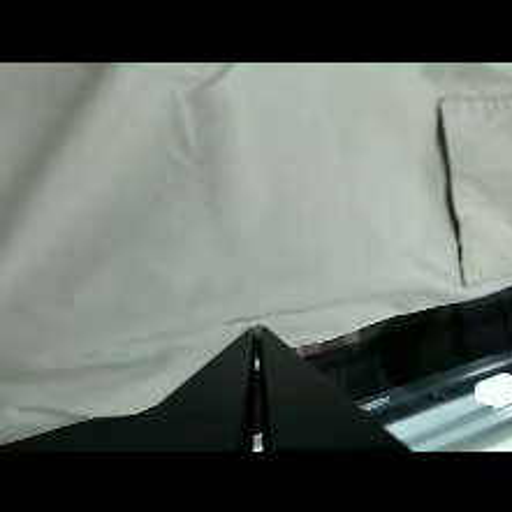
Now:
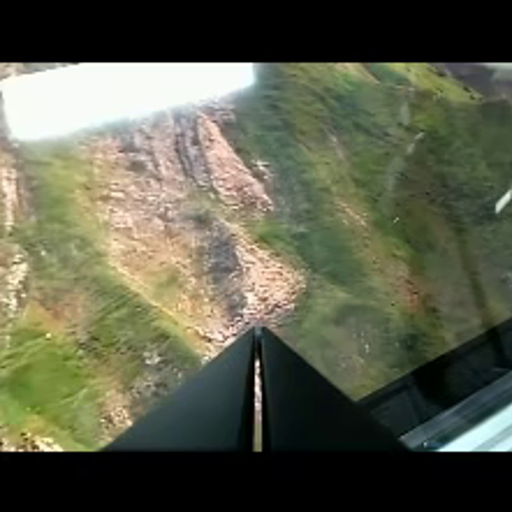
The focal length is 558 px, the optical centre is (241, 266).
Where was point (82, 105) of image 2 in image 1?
out of view
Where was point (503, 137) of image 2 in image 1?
out of view
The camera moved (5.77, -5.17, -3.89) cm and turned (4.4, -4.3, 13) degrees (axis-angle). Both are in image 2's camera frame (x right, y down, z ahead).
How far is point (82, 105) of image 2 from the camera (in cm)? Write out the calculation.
Match in image 1: out of view, so can't triangulate
Estimated depth ~ 35.0 cm
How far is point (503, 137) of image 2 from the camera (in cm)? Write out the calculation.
Match in image 1: out of view, so can't triangulate
Estimated depth ~ 46.4 cm
